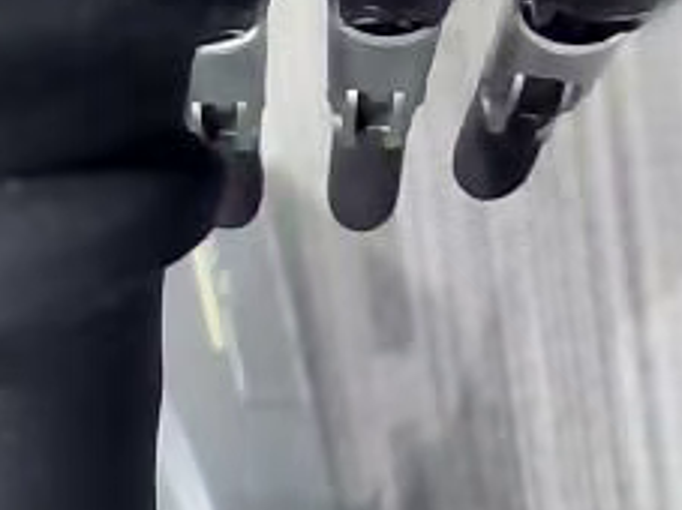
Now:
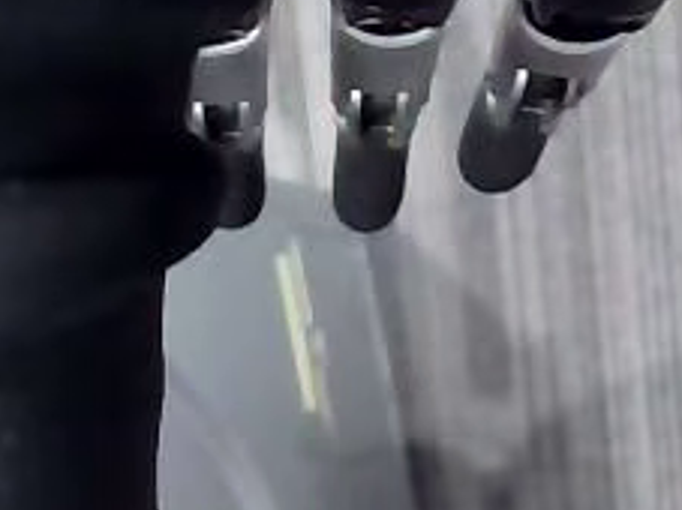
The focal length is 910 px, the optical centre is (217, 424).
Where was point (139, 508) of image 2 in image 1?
on the gripper
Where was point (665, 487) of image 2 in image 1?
[563, 427]
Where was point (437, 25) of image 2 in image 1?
on the gripper
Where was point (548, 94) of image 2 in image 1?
on the gripper
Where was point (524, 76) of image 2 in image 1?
on the gripper
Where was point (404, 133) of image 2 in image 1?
on the gripper
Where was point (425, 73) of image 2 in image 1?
on the gripper
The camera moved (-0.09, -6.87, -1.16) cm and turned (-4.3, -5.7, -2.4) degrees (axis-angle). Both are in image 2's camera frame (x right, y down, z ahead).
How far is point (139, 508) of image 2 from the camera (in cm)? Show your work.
Same point in image 1: it moves with the camera, so can't triangulate
Depth ≈ 6.4 cm
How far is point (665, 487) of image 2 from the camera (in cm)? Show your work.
Same point in image 1: (563, 427)
Lens distortion: small
Corrected for the turn = (563, 427) rotated by (4.3, 5.7, 2.4) degrees = (673, 374)
Shift in y = 374 - 487 = -113 px
Pixels from centre = 374 - 424 = -50 px
Depth = (focal length · move down - pixels from centre · move ahead) / shift = (910 · (-6.87) - (-50) · (-1.16)) / (-113) = (-6251.7 - 58) / (-113) = -6309.7 / (-113) = 55.8 cm
